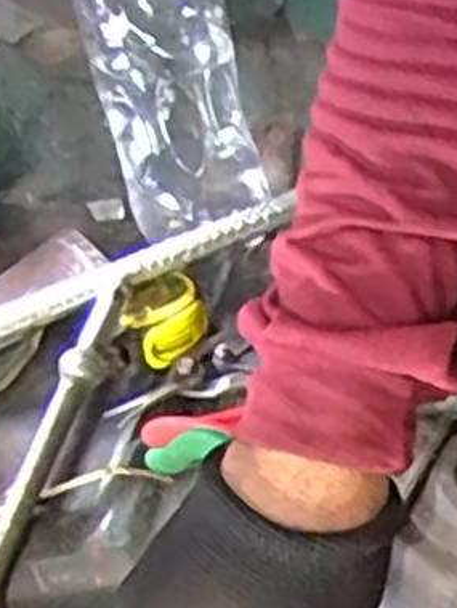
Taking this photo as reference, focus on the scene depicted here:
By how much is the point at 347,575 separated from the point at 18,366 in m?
0.39

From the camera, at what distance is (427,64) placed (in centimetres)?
38.0

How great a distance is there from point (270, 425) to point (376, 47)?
0.14 m

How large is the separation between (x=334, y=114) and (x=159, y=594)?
18.6 cm

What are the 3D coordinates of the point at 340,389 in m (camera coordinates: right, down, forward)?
(0.038, 0.029, 0.361)

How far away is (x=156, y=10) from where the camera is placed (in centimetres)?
76.9

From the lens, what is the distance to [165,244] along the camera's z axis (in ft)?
2.29

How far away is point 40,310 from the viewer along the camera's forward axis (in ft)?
2.28

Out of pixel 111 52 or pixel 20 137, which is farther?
pixel 20 137

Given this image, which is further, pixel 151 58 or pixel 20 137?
pixel 20 137

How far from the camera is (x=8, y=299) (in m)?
0.71

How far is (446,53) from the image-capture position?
1.242 ft

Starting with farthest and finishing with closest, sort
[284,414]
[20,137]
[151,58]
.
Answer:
1. [20,137]
2. [151,58]
3. [284,414]

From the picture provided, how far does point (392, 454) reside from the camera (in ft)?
1.20

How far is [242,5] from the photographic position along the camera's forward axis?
0.80 metres

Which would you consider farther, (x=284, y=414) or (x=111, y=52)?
(x=111, y=52)

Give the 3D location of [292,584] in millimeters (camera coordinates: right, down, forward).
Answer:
(21, 92, 352)

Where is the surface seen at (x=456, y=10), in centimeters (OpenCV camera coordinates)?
(8.2, -10.6, 37.8)

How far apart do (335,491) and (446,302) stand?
3.22 inches

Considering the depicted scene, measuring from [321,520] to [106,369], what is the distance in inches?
12.99

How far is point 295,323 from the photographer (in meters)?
0.36

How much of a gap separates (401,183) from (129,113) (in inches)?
15.71

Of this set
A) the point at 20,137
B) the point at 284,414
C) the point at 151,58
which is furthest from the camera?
the point at 20,137
